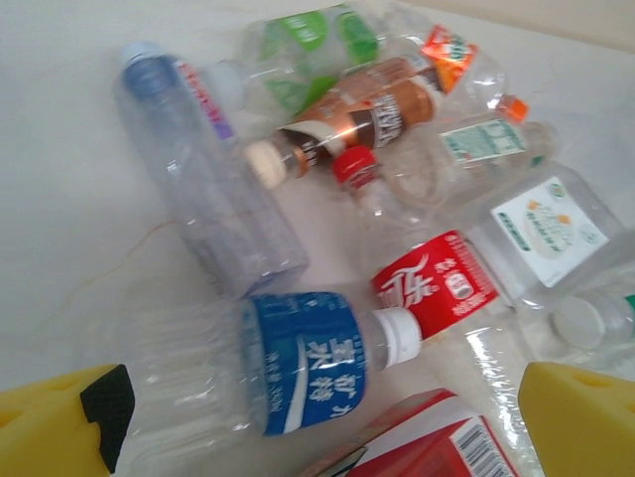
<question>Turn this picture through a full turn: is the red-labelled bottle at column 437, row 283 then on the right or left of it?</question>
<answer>right</answer>
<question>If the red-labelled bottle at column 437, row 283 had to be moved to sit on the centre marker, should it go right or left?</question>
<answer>left</answer>
